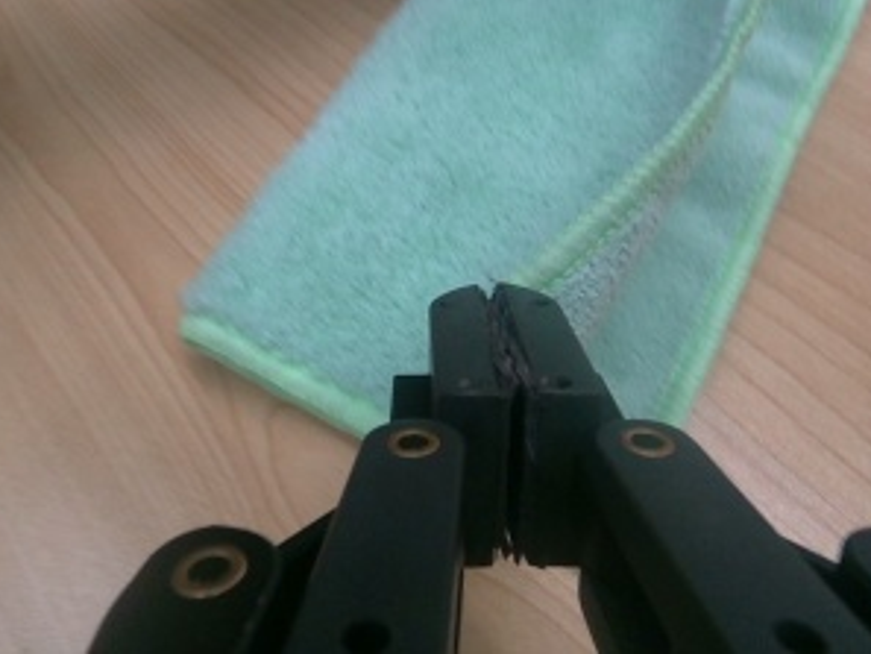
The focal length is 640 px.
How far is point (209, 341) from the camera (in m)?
0.161
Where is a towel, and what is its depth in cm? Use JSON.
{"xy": [552, 139], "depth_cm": 18.7}
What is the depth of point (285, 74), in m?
0.214
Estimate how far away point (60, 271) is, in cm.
18.5
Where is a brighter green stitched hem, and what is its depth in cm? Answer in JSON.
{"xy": [353, 414], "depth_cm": 15.2}
